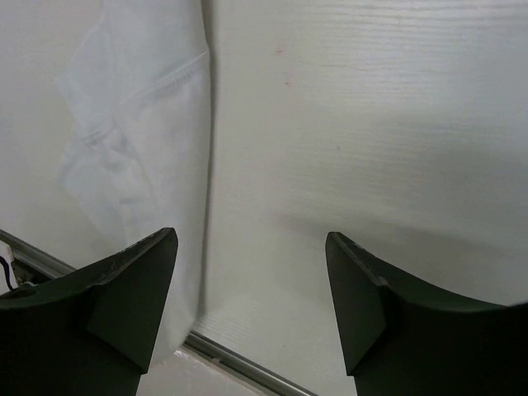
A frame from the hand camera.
does the gripper need to shift left to line up with the clothing at (141, 140)
Yes or no?
Answer:
Yes.
Tell me how far into the scene the clothing at (141, 140) sits, measured from the camera. Tell me briefly.
Answer:
322 mm or so.
